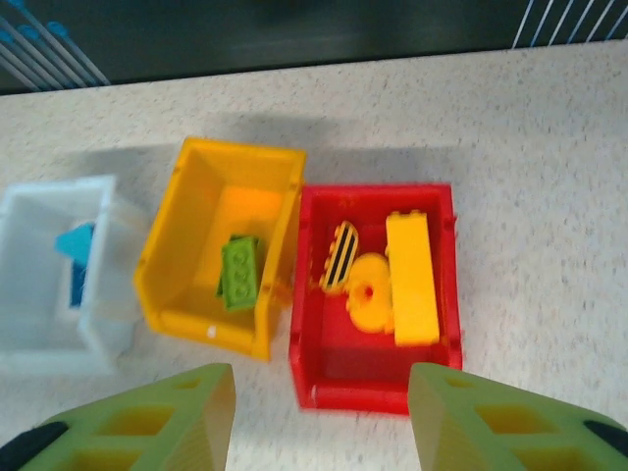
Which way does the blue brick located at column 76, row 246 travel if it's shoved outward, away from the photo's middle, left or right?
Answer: Left
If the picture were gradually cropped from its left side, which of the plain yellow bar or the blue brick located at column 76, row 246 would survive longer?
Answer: The plain yellow bar
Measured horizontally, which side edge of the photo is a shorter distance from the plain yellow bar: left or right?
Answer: Right
